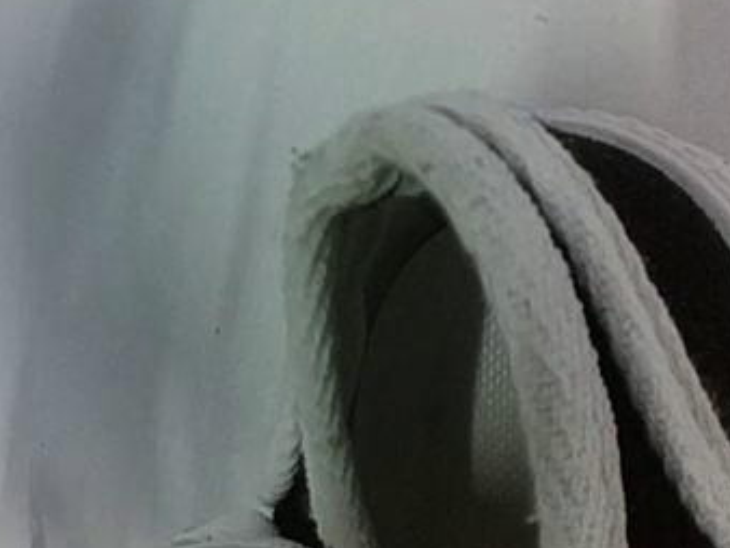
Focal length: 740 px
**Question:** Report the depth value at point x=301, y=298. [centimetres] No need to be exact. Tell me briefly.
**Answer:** About 8 centimeters.

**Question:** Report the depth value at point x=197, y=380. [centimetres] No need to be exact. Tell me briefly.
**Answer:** About 19 centimeters.

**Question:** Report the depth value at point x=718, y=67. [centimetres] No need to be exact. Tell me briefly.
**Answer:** About 13 centimeters.

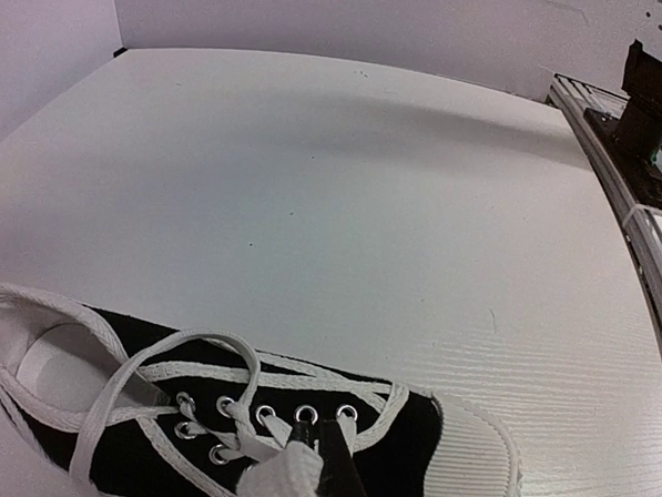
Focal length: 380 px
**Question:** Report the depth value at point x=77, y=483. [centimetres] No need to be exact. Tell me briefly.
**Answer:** About 10 centimeters.

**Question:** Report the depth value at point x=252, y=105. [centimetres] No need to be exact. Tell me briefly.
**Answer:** About 38 centimeters.

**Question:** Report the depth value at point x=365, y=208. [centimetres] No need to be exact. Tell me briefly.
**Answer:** About 28 centimeters.

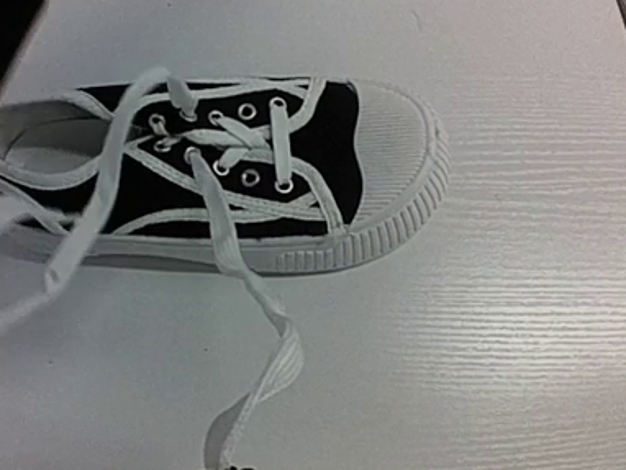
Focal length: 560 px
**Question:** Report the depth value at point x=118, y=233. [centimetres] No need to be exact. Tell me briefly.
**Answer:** About 26 centimeters.

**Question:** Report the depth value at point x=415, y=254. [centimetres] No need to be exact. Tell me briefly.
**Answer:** About 29 centimeters.

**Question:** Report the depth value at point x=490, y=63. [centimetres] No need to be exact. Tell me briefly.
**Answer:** About 32 centimeters.

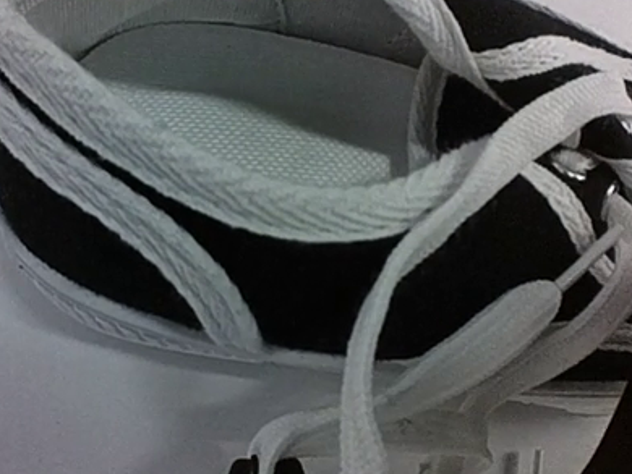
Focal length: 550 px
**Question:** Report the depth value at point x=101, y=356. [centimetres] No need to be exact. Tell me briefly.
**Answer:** About 13 centimeters.

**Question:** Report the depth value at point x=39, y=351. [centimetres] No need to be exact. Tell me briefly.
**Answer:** About 13 centimeters.

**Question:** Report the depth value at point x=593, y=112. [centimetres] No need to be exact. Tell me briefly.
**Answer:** About 9 centimeters.

